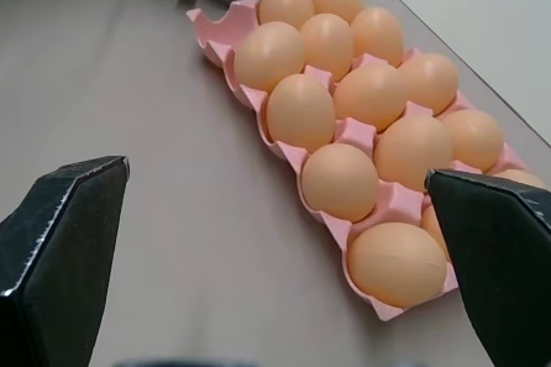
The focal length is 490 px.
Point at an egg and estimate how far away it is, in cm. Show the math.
Position in the image: (395, 263)
Edges: (350, 248), (444, 279)
Size in the image = √((444 − 350)² + (279 − 248)²) = 99 px
Actual size ≈ 4.3 cm
Distance = focal length × actual size / size in the image = 490 × 4.3 / 99 = 21.3 cm
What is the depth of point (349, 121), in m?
0.272
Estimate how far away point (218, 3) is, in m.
0.389
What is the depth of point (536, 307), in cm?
6.8
